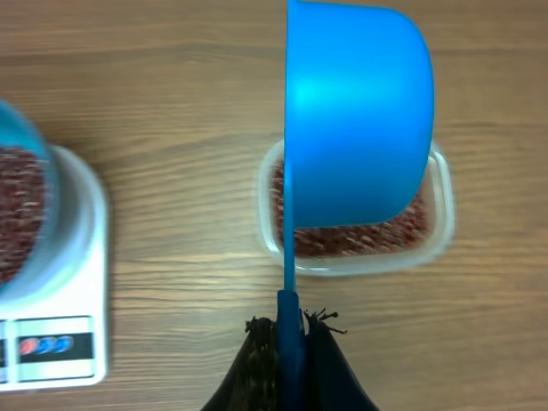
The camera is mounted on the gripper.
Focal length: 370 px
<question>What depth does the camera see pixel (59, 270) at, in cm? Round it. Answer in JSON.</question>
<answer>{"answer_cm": 33}</answer>
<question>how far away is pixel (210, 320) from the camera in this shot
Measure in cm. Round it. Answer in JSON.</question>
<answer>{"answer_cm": 36}</answer>
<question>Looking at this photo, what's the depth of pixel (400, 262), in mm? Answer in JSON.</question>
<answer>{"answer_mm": 291}</answer>
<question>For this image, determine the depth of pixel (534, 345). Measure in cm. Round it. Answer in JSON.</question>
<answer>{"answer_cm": 35}</answer>
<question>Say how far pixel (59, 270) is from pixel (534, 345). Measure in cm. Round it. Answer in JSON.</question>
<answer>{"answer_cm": 45}</answer>
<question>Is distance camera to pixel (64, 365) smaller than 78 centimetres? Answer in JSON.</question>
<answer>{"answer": true}</answer>
